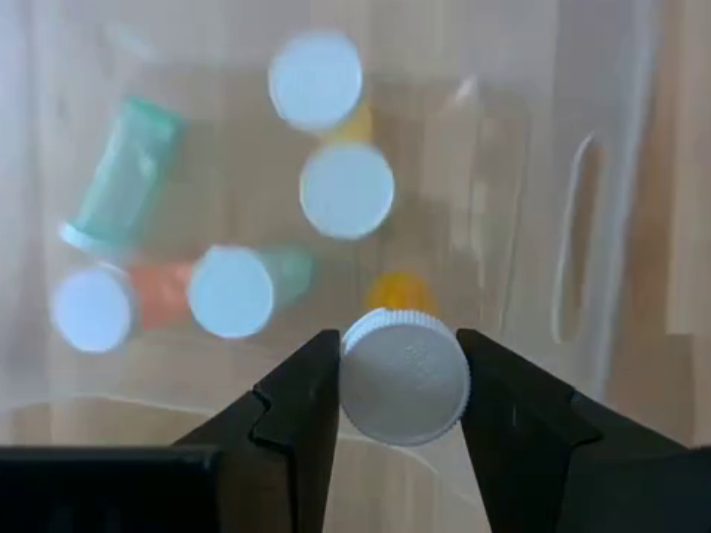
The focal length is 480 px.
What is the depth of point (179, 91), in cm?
20.5
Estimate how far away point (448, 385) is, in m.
0.091
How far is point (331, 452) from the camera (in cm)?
9.3
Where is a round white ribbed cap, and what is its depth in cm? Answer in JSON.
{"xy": [316, 71], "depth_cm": 13.3}
